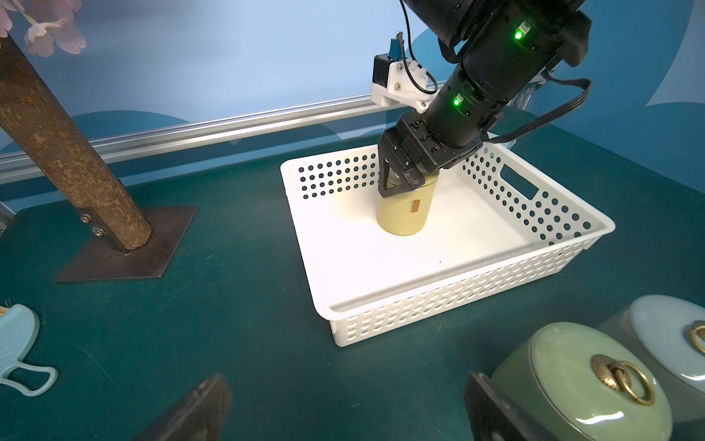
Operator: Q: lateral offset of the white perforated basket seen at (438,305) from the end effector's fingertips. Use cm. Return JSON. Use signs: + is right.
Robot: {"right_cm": 10.0}
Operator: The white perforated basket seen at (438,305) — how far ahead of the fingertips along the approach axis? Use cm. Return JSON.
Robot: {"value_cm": 14.9}
